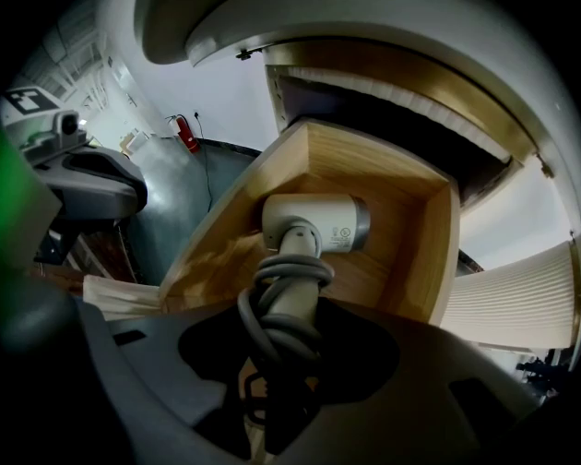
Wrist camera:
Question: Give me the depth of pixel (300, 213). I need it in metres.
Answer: Approx. 0.141 metres

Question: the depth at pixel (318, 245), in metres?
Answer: Approx. 0.138 metres

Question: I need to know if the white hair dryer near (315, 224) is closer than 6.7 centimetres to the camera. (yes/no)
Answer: No

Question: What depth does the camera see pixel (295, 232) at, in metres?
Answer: Approx. 0.133 metres

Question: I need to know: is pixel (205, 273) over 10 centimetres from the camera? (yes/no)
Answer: Yes

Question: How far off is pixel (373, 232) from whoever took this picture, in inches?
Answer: Approx. 7.5 inches

